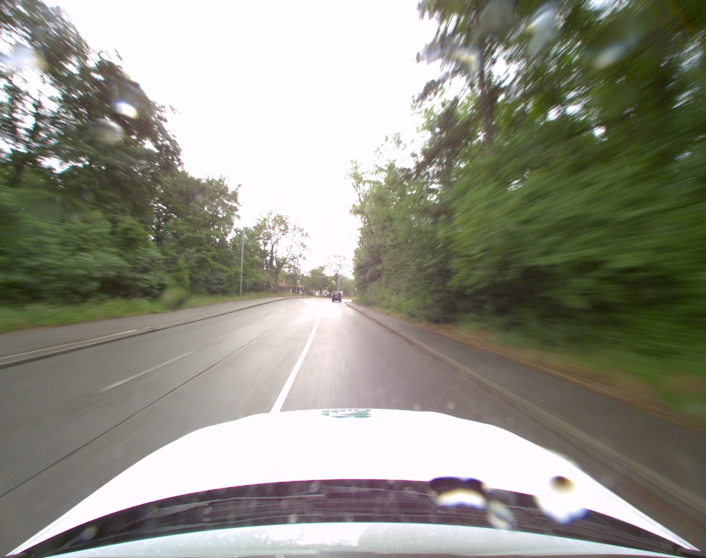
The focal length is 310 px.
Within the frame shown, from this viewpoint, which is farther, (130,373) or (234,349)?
(234,349)

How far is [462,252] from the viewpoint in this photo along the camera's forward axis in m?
7.91

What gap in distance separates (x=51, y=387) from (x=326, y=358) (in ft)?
15.9

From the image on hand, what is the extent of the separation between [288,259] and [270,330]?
53.7 metres

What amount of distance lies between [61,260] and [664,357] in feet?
61.1

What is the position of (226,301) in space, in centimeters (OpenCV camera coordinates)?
(-1188, 213, 2814)

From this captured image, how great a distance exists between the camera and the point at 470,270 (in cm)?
771

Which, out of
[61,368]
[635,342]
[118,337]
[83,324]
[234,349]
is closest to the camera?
[635,342]

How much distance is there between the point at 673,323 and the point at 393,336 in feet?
22.8

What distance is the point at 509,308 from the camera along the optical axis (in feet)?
31.4

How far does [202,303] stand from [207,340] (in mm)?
15203

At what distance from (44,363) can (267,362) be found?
4746 millimetres

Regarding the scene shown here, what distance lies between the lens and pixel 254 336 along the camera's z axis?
10.3m

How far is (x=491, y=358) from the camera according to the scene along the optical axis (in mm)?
6488

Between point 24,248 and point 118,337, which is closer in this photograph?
point 118,337

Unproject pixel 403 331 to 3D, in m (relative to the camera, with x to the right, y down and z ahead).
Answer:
(1.80, 1.90, 11.21)

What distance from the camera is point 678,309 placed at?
4.53 metres

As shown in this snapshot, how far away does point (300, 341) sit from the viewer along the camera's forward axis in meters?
9.37

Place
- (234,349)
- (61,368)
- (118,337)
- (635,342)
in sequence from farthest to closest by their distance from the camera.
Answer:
1. (118,337)
2. (234,349)
3. (61,368)
4. (635,342)

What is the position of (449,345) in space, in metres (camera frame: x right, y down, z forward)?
(2.56, 1.75, 8.23)

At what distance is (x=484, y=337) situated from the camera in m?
8.34

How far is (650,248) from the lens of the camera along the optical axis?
5129 mm
